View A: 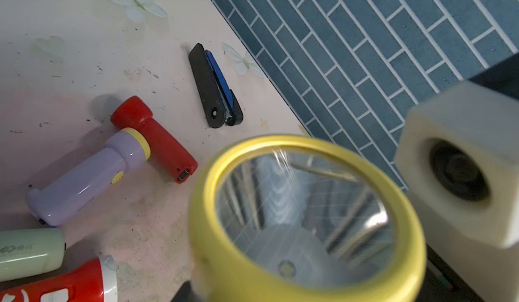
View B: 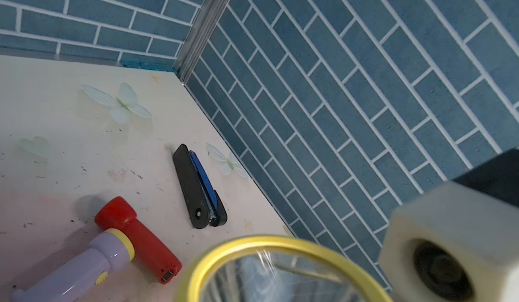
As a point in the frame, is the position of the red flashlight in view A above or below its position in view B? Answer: Above
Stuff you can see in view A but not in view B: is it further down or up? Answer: Down
